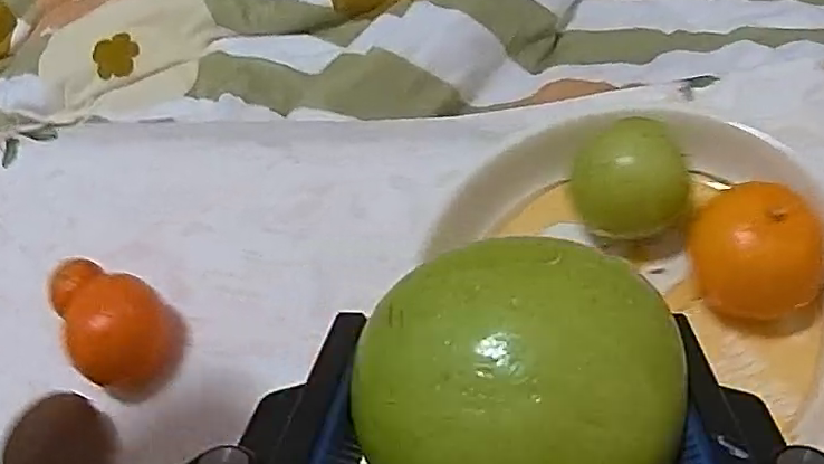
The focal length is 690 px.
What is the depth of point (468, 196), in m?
0.311
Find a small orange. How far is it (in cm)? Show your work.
Location: (756, 243)
Endpoints: (756, 182), (756, 321)
Span in the image = 321 - 182 = 139 px
Real span ≈ 5.5 cm
Distance = focal length × real span / span in the image = 690 × 5.5 / 139 = 27.3 cm
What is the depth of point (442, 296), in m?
0.091
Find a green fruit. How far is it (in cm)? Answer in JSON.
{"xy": [519, 373], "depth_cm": 8.2}
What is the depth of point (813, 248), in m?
0.248
